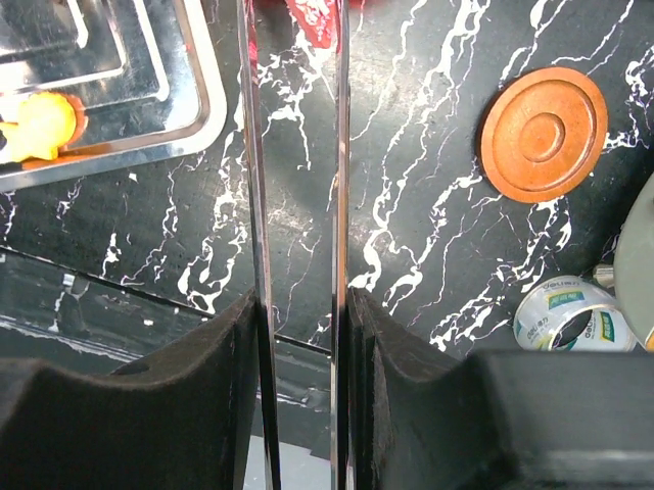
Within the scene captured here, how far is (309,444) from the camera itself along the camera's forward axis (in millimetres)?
436

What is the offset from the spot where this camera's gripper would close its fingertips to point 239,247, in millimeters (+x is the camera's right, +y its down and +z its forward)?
(-68, -18, 200)

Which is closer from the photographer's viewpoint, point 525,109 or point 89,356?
point 525,109

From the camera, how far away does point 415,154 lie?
0.34 metres

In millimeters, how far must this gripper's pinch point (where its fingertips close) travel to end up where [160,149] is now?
218

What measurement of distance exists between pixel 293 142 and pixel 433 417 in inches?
11.64

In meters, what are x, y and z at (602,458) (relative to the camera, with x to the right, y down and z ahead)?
(0.020, 0.015, 0.029)

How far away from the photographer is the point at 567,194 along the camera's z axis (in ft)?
1.19

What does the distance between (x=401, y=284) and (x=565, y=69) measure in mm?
220

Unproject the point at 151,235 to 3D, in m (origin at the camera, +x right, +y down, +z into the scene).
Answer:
(-0.149, -0.011, 0.338)

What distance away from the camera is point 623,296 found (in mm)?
336

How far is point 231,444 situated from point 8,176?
31.7 cm

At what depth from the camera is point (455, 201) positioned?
354 mm

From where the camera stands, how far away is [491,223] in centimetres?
36.5

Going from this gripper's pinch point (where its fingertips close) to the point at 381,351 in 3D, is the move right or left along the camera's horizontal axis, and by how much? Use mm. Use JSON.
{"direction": "right", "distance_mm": 19}

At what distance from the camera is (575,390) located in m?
0.03

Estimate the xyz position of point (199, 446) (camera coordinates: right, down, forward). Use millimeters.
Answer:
(-22, 34, 69)

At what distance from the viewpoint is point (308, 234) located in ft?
1.15

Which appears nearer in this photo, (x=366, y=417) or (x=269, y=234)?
(x=366, y=417)

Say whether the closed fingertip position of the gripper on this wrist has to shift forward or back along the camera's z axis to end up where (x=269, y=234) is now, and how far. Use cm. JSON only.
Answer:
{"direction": "forward", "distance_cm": 20.0}

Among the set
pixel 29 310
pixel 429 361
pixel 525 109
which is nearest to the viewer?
pixel 429 361

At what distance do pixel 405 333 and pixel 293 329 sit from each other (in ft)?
0.97

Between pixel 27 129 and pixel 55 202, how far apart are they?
0.197 ft

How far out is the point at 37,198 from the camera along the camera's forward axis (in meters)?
0.32

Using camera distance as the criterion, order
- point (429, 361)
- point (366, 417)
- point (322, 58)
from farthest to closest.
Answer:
point (322, 58), point (366, 417), point (429, 361)

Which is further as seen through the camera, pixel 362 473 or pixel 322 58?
pixel 322 58

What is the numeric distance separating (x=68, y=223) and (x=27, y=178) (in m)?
0.04
